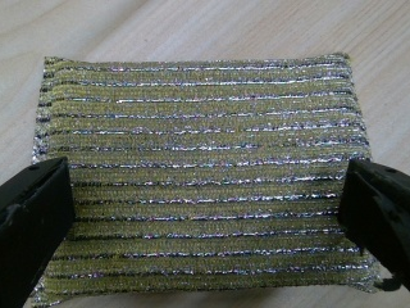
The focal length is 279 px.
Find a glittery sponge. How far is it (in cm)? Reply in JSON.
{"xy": [201, 172], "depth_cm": 10.8}
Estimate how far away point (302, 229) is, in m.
0.10
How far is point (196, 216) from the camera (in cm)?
10.5
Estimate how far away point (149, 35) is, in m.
0.12
